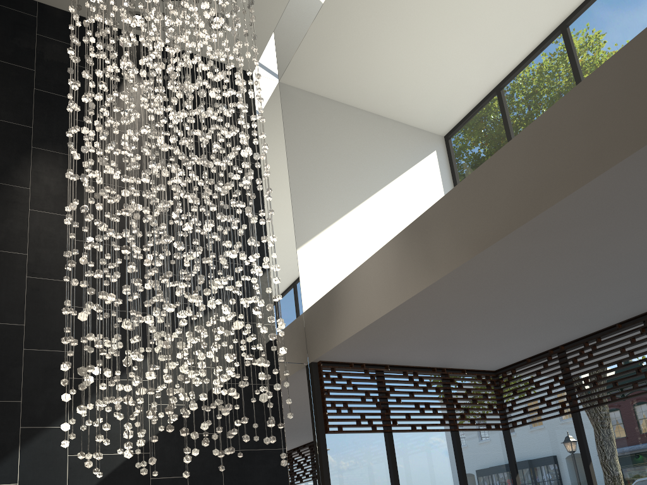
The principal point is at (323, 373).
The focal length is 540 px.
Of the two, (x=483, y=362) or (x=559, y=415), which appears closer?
(x=559, y=415)

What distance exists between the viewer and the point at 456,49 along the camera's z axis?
5.62 m

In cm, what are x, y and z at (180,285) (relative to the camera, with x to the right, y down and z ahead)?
(-71, -44, 269)

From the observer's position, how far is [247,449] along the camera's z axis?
14.5ft

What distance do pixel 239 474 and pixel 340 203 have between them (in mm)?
3053

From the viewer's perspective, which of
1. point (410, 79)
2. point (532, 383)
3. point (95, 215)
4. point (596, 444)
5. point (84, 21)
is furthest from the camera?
point (410, 79)

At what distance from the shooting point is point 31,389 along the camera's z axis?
3771mm

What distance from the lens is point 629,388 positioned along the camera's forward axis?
472cm

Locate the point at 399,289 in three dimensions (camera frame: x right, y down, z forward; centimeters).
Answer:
(53, -59, 380)

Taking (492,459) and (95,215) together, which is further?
(492,459)

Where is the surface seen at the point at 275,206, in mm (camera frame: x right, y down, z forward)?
(-462, -1618, 5273)

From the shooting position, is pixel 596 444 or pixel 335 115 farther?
pixel 335 115

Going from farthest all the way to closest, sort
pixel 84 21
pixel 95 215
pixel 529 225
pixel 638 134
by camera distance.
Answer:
pixel 95 215
pixel 84 21
pixel 529 225
pixel 638 134

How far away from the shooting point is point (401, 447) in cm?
517

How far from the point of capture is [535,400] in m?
5.48

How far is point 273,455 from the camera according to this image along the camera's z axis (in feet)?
14.8

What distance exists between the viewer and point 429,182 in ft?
21.4

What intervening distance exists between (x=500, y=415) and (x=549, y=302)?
6.73ft

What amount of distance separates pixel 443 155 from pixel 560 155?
14.5 feet

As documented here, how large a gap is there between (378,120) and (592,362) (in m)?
3.67

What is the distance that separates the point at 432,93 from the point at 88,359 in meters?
4.78

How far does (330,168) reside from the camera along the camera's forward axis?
5.77 m

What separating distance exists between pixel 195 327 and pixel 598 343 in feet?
11.7
